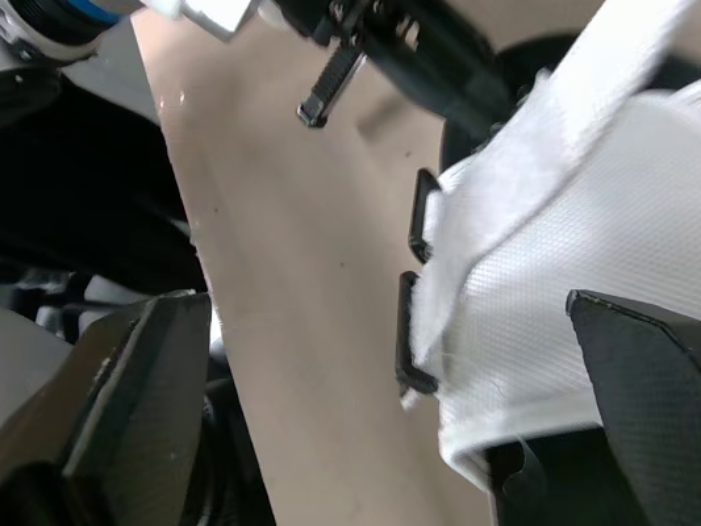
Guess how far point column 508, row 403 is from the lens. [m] around 0.147 metres
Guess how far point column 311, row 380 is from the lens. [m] around 0.212 metres
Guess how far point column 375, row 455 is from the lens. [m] around 0.187 metres
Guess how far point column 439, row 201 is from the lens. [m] around 0.167 metres
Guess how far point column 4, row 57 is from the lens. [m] around 0.244 metres
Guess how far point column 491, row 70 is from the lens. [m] around 0.168 metres
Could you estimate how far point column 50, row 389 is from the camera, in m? around 0.064 metres
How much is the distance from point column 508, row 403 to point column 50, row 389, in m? around 0.120 metres
